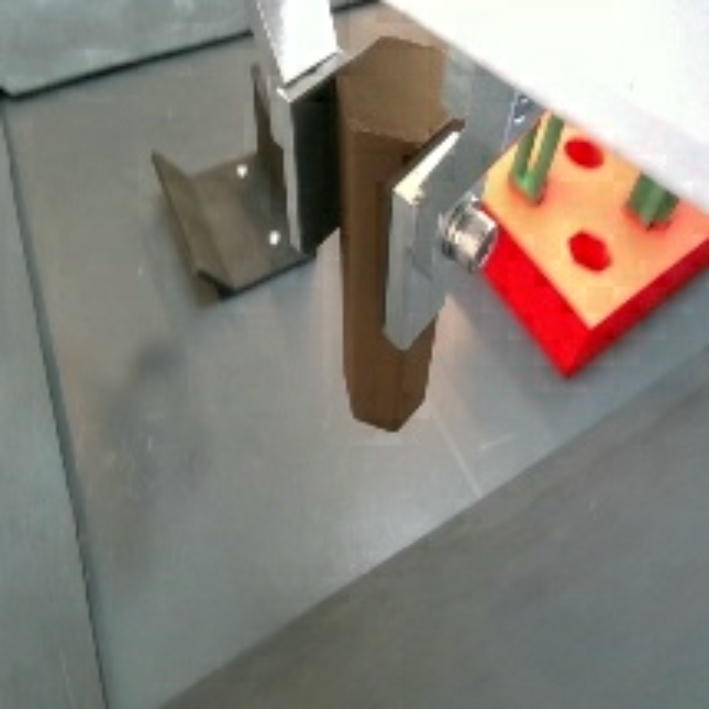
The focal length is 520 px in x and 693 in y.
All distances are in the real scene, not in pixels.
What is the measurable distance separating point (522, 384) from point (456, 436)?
0.068 metres

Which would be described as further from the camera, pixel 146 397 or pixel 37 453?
pixel 146 397

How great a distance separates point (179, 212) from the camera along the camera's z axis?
417mm

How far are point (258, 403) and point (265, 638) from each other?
0.127m

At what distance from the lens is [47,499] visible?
31.4cm

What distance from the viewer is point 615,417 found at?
0.379m

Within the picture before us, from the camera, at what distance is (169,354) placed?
1.301 ft

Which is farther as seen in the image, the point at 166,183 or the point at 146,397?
the point at 166,183

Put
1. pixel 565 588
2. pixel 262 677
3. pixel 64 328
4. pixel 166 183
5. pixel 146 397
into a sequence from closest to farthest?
pixel 565 588
pixel 262 677
pixel 146 397
pixel 64 328
pixel 166 183

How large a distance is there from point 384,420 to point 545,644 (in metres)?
0.107

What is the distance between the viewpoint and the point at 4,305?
374 millimetres

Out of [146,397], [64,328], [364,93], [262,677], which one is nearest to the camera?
[364,93]

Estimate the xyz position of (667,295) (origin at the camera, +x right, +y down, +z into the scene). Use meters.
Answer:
(0.271, -0.039, 0.451)

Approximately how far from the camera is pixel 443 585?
0.922 ft

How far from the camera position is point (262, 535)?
0.335 metres

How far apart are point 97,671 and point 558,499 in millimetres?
278

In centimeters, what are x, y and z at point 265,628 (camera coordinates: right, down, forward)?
(-5.4, 12.5, 30.9)

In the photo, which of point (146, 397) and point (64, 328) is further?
point (64, 328)

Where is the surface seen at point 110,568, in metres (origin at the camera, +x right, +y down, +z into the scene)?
(-0.155, 0.102, 0.319)

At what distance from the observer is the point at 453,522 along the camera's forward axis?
1.097 ft

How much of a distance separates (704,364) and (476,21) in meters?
0.411

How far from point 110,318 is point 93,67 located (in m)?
0.273

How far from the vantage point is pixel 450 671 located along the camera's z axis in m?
0.225
